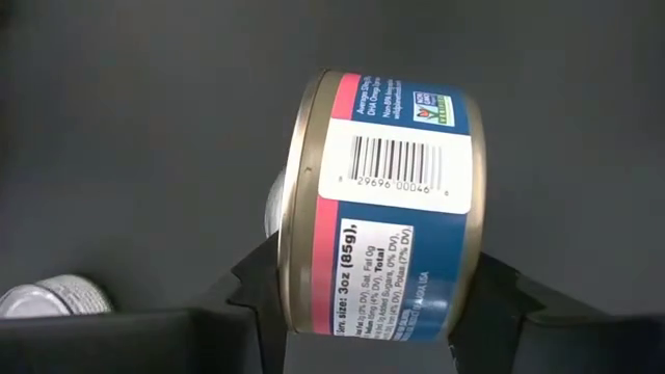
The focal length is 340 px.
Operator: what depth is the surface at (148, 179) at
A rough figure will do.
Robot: 25 centimeters
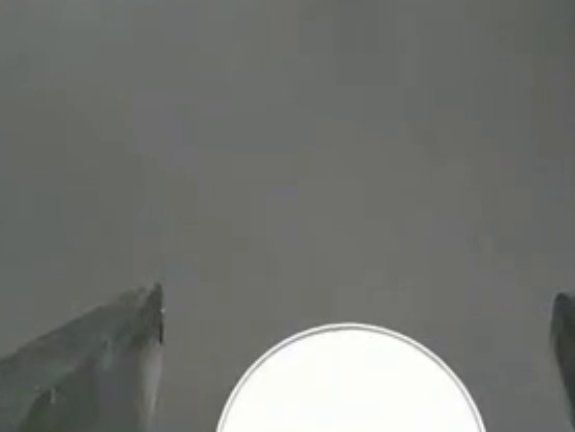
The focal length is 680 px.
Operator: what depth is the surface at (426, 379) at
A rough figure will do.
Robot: 22 centimeters
